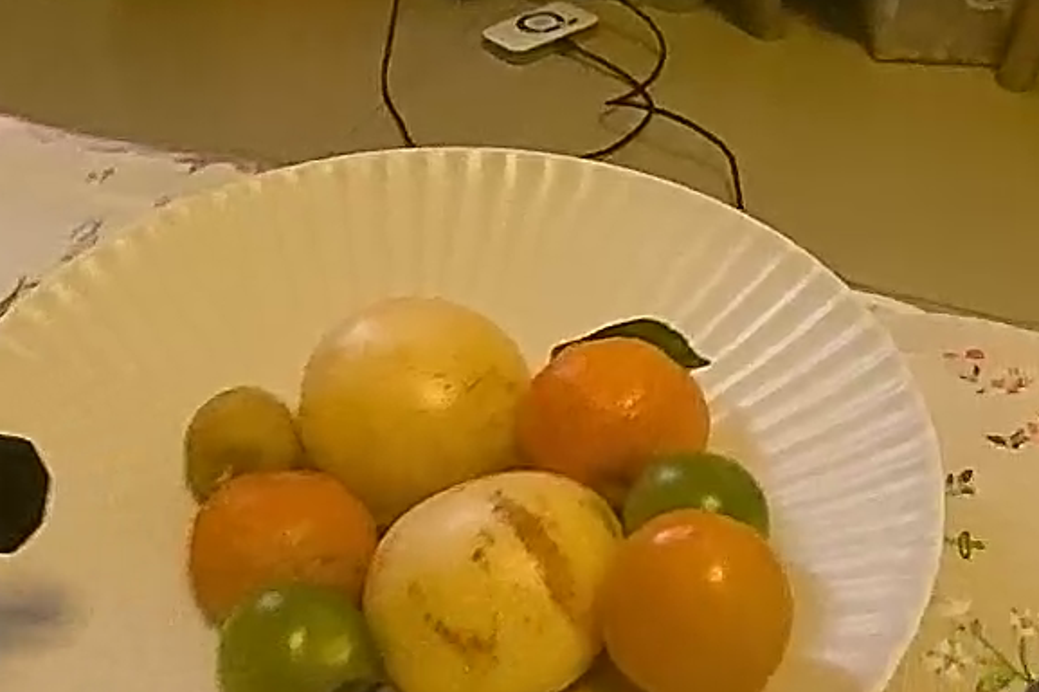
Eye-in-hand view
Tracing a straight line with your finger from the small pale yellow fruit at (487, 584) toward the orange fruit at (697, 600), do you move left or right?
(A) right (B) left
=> A
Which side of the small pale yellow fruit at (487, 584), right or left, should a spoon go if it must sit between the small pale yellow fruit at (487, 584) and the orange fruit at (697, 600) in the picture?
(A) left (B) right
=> B
